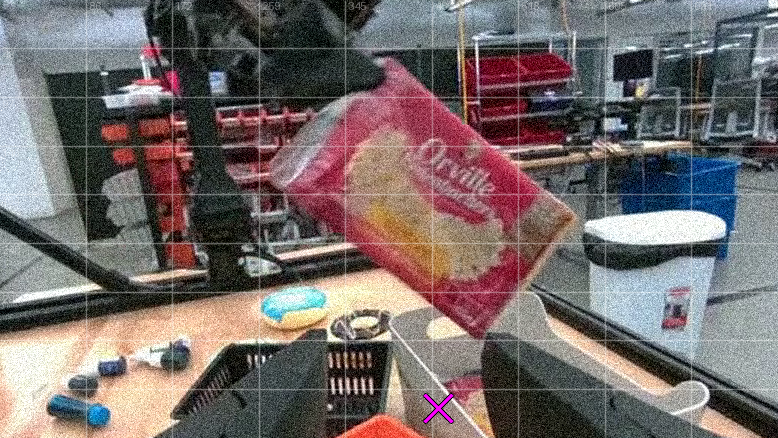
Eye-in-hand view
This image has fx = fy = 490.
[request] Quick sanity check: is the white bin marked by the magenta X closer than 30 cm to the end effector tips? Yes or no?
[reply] yes
